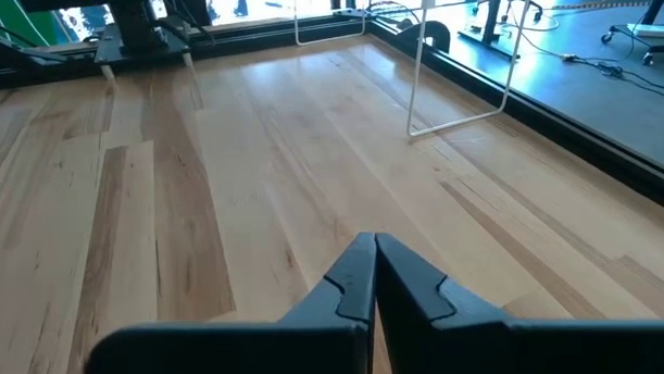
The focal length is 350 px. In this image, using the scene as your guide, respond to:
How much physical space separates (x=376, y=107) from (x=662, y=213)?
0.275m

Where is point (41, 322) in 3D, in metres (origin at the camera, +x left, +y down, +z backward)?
(0.169, 0.079, -0.212)

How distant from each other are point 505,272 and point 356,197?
0.121 meters

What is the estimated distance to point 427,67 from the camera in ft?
1.628

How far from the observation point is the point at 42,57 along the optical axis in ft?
1.602

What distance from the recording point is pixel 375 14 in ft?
2.067

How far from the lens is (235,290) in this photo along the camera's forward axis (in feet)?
0.735

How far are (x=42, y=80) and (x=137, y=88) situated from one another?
0.450 ft

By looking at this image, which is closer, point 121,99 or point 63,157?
point 63,157

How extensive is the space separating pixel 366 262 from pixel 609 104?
270.3 cm

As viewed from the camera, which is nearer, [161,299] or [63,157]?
[161,299]

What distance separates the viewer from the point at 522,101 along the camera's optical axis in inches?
14.56

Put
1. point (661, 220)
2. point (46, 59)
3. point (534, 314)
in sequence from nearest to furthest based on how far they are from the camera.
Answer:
1. point (534, 314)
2. point (661, 220)
3. point (46, 59)

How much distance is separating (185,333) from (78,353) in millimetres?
217

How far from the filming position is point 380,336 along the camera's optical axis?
0.645 feet

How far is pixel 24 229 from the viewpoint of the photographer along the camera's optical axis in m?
0.273

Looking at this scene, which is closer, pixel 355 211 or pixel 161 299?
pixel 161 299

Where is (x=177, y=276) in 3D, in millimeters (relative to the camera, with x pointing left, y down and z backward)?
(100, 58, -234)

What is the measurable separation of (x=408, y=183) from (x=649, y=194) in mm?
192

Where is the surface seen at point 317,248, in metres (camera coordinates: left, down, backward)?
(0.010, 0.043, -0.248)

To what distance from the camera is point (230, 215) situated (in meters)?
0.278

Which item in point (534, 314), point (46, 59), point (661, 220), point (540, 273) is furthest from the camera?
point (46, 59)

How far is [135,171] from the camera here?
32.7 centimetres
